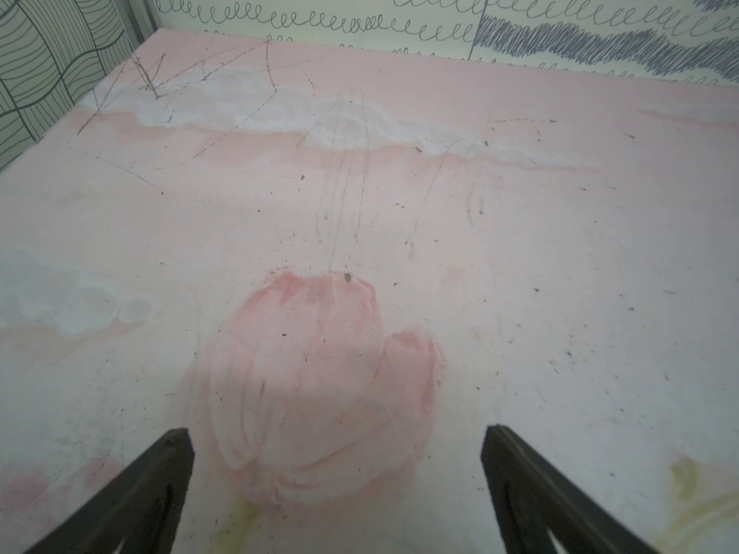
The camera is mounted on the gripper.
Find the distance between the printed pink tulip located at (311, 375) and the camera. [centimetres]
14.9

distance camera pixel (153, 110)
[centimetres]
24.7

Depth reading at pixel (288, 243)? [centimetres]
18.8

